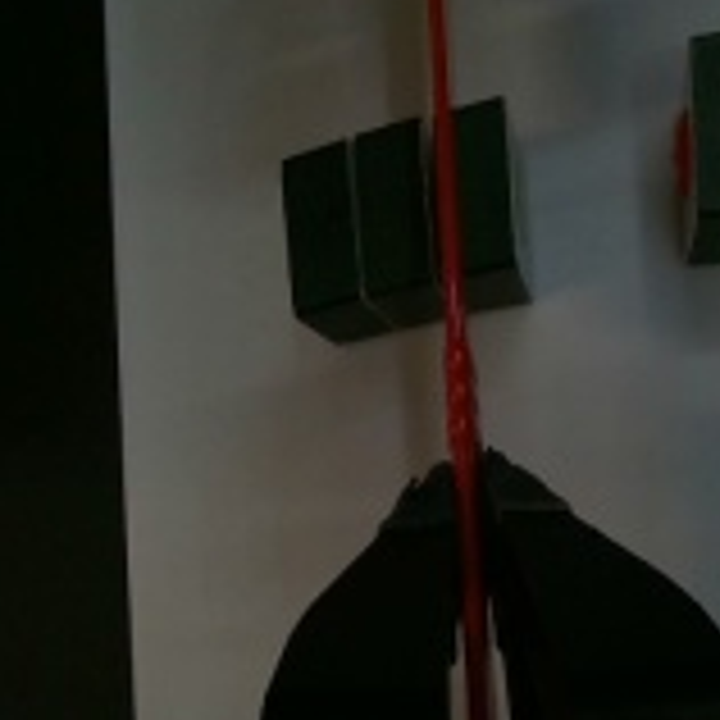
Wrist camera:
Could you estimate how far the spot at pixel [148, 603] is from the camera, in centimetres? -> 25.6 centimetres
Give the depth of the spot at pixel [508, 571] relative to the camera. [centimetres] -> 9.9 centimetres
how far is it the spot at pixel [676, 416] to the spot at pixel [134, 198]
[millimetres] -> 202 millimetres
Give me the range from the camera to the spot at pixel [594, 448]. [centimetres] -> 20.8 centimetres
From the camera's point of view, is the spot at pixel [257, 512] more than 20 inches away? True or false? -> false
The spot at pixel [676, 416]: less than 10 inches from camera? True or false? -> true
